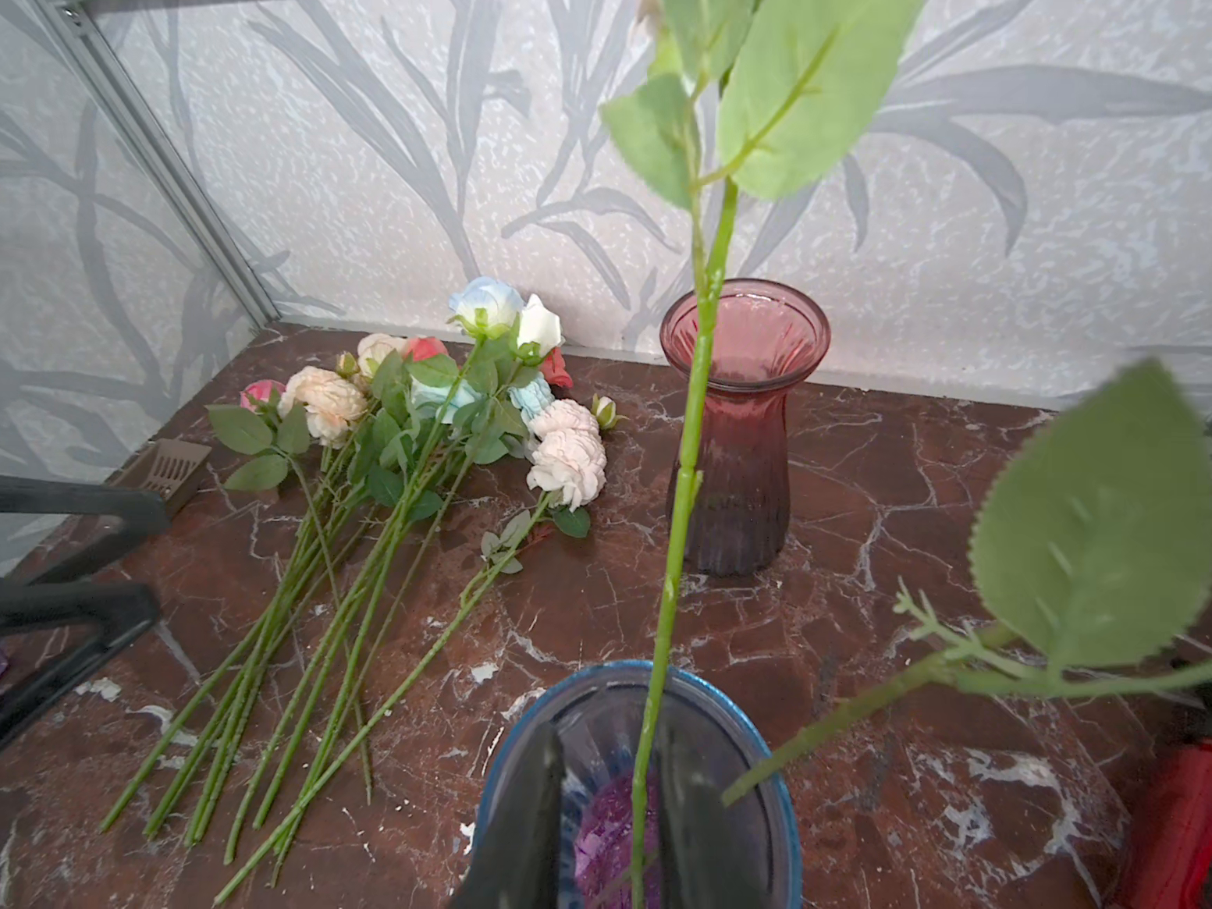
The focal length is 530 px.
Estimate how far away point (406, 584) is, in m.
0.460
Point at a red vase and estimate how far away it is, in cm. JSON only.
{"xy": [770, 321], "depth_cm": 34.6}
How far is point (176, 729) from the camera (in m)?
0.422
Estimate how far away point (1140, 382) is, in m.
0.069
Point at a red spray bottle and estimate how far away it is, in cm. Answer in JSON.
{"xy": [1207, 813], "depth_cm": 28.8}
